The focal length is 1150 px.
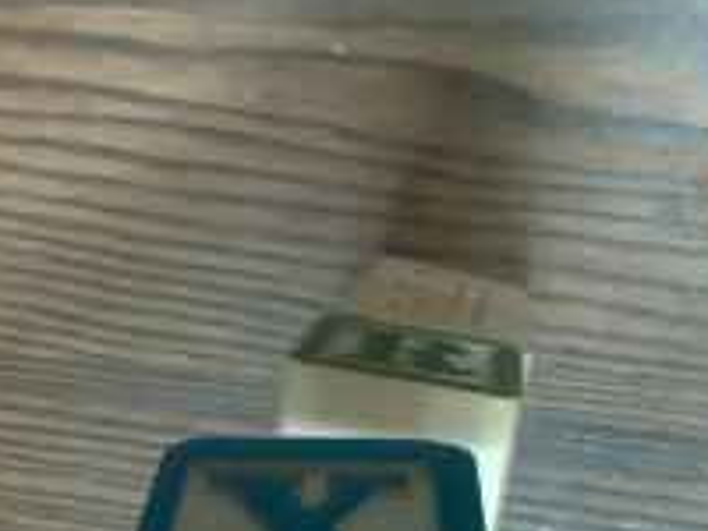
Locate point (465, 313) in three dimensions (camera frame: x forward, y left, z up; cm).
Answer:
(19.0, -1.8, -0.8)

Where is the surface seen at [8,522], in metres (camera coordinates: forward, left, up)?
(0.254, 0.077, -0.057)

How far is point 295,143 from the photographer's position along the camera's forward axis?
23.0 centimetres

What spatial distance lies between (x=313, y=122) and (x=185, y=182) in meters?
0.029

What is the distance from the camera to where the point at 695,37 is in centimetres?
21.5

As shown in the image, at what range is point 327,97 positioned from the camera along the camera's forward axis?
0.227 metres

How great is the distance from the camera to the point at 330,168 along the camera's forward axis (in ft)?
0.752

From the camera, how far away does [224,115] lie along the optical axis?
23.1 cm

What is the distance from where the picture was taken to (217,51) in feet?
0.751

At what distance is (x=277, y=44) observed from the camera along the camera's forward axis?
8.93 inches

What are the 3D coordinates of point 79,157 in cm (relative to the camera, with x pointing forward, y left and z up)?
(23.7, 5.6, 2.2)

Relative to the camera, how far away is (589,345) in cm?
22.7

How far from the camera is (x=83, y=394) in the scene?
0.246 m
